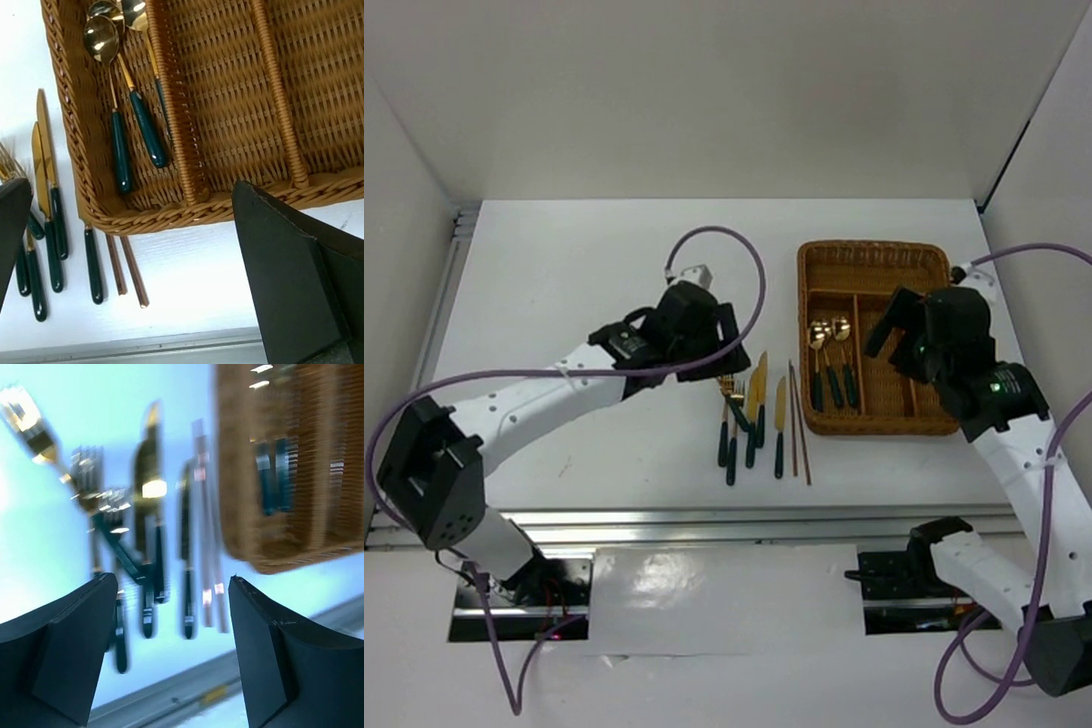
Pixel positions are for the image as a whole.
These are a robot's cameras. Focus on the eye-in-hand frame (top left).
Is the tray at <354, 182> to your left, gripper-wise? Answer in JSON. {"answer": false}
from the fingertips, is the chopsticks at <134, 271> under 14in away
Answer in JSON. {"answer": true}
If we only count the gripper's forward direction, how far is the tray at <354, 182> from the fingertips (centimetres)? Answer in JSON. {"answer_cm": 6.2}
